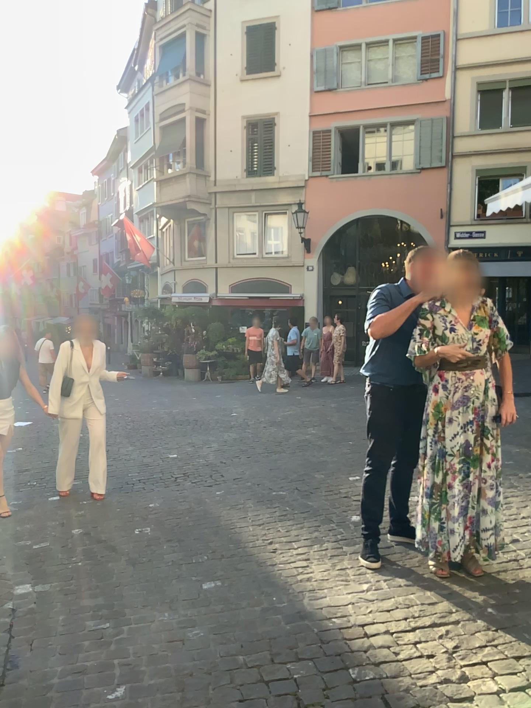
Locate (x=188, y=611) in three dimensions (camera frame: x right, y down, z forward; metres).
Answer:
(-0.38, 1.31, 2.90)

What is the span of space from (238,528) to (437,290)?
83.3 inches

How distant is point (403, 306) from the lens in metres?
3.26

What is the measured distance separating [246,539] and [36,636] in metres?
1.50

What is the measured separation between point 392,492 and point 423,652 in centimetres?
129

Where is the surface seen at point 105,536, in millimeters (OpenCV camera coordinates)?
(-1092, 1305, 4027)

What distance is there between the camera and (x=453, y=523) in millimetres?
3213

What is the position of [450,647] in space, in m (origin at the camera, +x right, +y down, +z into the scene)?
(0.79, 1.28, 2.49)

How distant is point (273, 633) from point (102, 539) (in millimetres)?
1743

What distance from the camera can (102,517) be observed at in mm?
4477

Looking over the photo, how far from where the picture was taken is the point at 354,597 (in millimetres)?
2984

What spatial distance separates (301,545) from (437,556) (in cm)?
89

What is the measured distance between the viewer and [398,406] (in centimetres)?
347

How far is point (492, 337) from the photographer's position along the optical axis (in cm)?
321

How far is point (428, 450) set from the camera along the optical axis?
3240 millimetres

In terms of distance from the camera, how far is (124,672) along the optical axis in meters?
2.38

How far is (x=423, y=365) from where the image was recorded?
327cm
